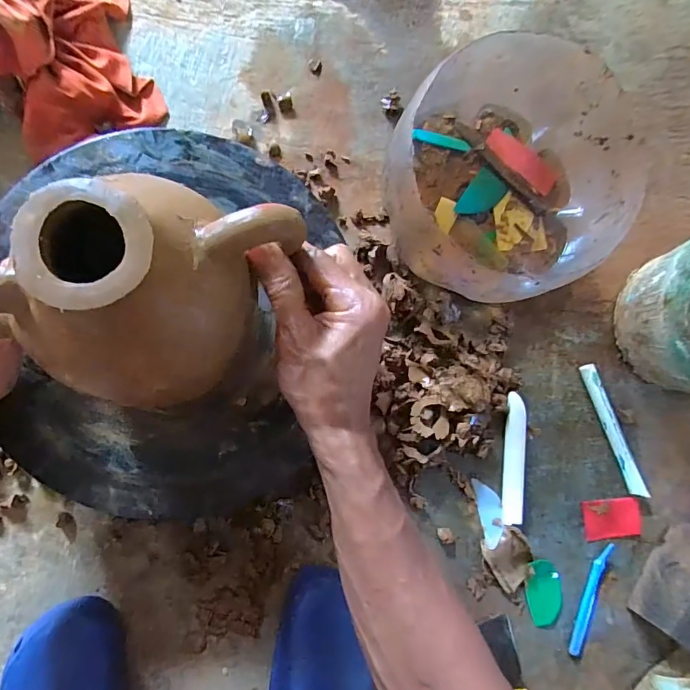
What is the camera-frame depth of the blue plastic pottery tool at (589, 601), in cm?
51.5
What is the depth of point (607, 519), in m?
0.523
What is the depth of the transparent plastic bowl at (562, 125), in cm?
46.5
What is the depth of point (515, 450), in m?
0.495
